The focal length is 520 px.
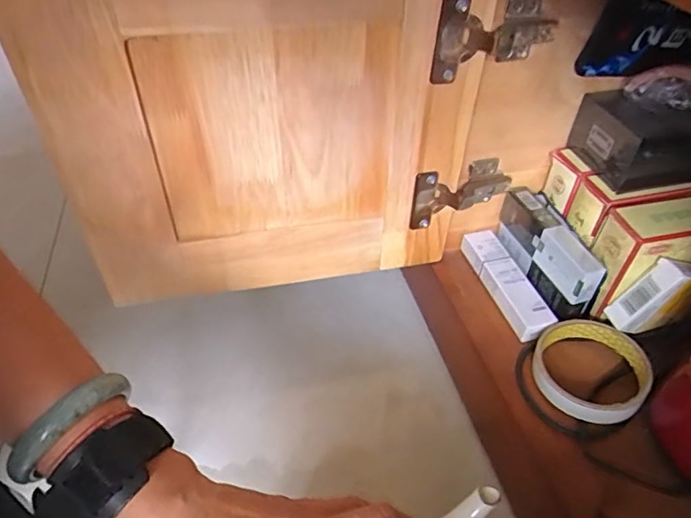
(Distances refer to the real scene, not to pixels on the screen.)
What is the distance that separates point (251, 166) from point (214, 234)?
7.0 centimetres

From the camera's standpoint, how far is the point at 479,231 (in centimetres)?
52.0

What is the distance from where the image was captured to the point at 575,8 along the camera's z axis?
1.184 feet

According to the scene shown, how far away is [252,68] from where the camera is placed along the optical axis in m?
0.350

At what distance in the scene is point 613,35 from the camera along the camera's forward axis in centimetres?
38.0

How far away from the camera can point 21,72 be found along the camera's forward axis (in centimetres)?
31.6

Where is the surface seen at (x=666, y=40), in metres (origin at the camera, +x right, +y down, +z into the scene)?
(0.244, -0.166, 0.394)

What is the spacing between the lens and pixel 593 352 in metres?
0.438

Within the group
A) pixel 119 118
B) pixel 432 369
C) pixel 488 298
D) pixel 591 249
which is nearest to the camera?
pixel 119 118

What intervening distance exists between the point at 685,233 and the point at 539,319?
0.415 feet

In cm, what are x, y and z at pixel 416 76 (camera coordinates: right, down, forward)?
(5.1, -13.1, 37.5)

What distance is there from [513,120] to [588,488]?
0.921 feet

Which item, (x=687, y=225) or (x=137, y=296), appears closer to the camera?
(x=687, y=225)

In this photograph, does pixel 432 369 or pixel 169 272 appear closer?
pixel 169 272

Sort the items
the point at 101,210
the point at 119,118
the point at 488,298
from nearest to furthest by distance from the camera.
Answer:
the point at 119,118 < the point at 101,210 < the point at 488,298

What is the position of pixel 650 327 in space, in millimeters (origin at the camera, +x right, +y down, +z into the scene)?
(248, 56, 420)

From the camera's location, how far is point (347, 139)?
15.94 inches

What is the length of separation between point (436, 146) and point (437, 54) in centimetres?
7.3

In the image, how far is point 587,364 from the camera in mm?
437

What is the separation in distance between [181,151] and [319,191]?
0.369 ft

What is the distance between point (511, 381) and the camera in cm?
42.3

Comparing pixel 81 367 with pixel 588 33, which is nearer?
pixel 81 367

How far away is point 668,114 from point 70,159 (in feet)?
1.455
